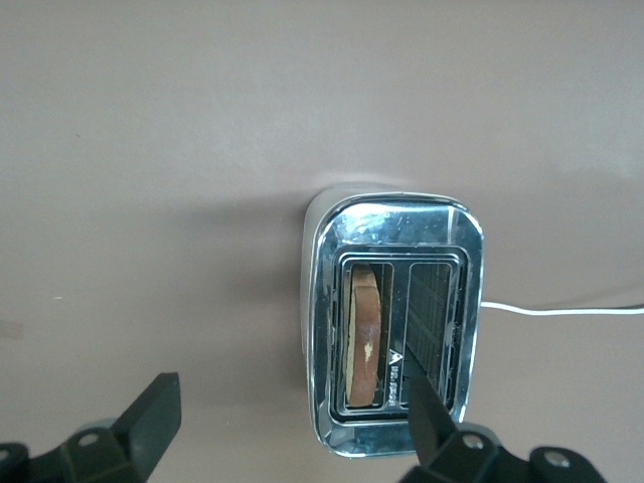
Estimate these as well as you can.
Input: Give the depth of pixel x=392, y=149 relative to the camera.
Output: It's about 0.498 meters away.
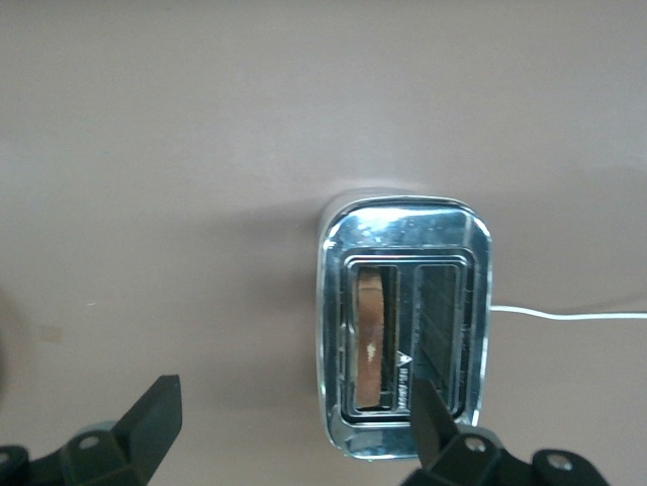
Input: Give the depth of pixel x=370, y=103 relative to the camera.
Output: It's about 0.493 meters away.
